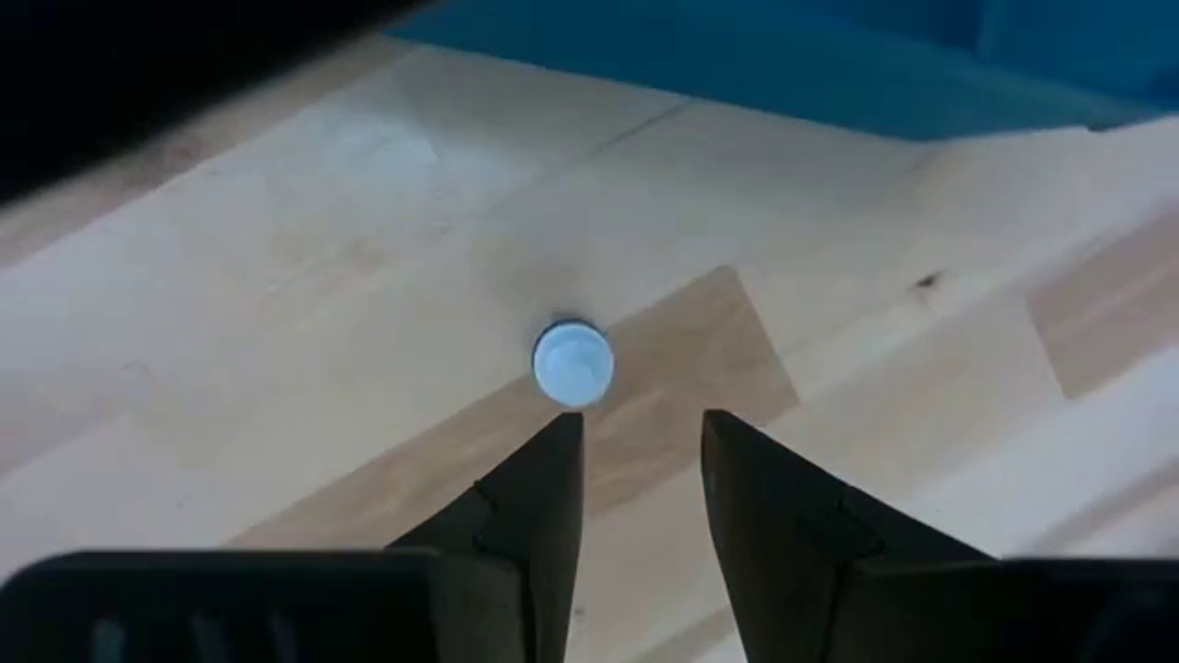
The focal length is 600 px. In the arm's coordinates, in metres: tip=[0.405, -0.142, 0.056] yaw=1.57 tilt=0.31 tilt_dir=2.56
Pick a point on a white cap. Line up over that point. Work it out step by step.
White cap: pixel (571, 356)
Going straight down, the gripper lands at: (594, 386)
Gap right in the picture ≈ -0.011 m
Gap up in the picture ≈ 0.013 m
Picture right, in the arm's axes = (cos(yaw), sin(yaw)) = (cos(1.57), sin(1.57)) = (0.001, 1.000)
Picture up, in the arm's axes = (-sin(yaw), cos(yaw)) = (-1.000, 0.001)
Move = gap right × picture right + gap up × picture up = -0.011 × (0.001, 1.000) + 0.013 × (-1.000, 0.001) = (-0.013, -0.011) m
New position = tip + move = (0.405, -0.142) + (-0.013, -0.011) = (0.392, -0.153) m
Distance to move = √((-0.013)² + (-0.011)²) = 0.017 m
Already lined up (within 0.02 m)? 0.017 < 0.02, so yes
